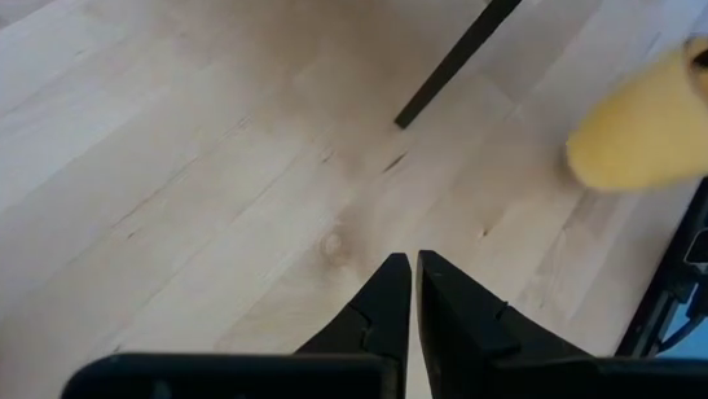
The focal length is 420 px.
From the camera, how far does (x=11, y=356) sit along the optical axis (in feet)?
0.759

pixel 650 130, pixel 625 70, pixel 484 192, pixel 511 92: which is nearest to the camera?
pixel 650 130

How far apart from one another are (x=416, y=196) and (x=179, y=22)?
0.213 meters

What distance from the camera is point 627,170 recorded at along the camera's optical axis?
30.1 centimetres

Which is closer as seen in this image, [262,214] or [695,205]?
[262,214]

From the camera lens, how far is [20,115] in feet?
0.850

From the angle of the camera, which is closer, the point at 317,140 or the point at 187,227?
the point at 187,227

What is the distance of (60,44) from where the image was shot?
27.4 cm

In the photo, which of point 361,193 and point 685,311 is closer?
point 361,193

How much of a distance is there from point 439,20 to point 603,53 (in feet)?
0.600

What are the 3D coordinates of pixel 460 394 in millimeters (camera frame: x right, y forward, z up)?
(16, 62, -29)

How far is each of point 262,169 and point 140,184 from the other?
0.077 m

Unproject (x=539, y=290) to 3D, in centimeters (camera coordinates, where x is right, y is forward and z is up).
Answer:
(14.7, 32.9, -7.2)

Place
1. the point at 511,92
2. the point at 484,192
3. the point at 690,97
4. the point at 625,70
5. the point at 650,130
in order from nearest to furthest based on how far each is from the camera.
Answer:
the point at 690,97
the point at 650,130
the point at 484,192
the point at 511,92
the point at 625,70

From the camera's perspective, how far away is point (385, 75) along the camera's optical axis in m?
0.336

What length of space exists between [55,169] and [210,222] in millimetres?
97

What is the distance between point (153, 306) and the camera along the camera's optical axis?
0.255m

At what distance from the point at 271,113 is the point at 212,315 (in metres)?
0.143

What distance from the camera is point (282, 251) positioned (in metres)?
0.283

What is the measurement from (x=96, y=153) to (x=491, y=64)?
0.316m

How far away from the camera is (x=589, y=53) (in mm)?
406

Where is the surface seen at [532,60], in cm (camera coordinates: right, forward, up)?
(16.6, 38.3, 12.9)

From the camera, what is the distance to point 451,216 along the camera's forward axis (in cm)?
32.3
